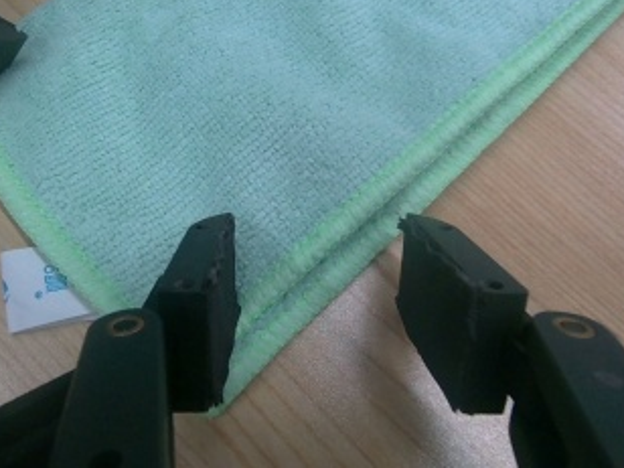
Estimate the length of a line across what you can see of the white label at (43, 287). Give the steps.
Actual size ≈ 1.9 cm
Endpoints: (36, 254), (51, 324)
Apparent size = √((51 - 36)² + (324 - 254)²) = 72 px
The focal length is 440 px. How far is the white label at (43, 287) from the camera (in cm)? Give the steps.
Distance = focal length · actual size / apparent size = 440 · 1.9 / 72 = 11.6 cm
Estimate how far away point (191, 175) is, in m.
0.105
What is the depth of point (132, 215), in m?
0.101
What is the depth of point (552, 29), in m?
0.138
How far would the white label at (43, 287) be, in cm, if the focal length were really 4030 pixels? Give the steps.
Distance = focal length · actual size / apparent size = 4030 · 1.9 / 72 = 106.3 cm
